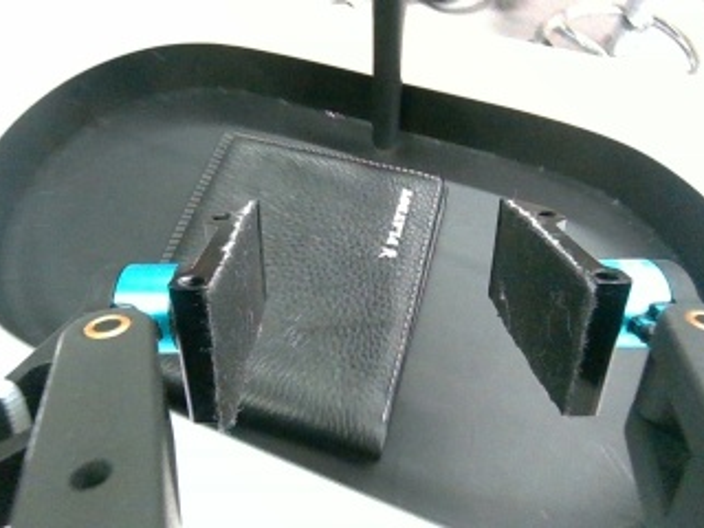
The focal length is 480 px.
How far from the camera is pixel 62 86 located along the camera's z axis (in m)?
0.211

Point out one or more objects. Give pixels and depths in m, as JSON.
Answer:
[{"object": "wallet", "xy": [333, 273], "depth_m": 0.178}, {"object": "tray", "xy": [40, 188], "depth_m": 0.210}]

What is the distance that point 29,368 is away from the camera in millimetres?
72

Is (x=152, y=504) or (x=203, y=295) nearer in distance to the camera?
(x=152, y=504)

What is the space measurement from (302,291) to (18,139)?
0.149 metres

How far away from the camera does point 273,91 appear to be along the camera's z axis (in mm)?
223

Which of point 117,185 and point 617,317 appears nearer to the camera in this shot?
point 617,317

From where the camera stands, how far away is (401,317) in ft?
0.561

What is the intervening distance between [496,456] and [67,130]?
0.229m

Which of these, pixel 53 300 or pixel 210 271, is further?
pixel 53 300

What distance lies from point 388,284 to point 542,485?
8.4cm

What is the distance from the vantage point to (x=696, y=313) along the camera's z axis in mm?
76

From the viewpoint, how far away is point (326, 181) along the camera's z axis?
197mm

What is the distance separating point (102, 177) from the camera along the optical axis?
0.212 meters

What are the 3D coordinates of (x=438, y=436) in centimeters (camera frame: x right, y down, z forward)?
(3.0, 6.0, 16.6)

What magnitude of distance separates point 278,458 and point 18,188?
16.6 centimetres

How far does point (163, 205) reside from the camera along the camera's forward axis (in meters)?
0.206

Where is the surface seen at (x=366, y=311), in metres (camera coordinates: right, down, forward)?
(0.005, 0.017, 0.172)
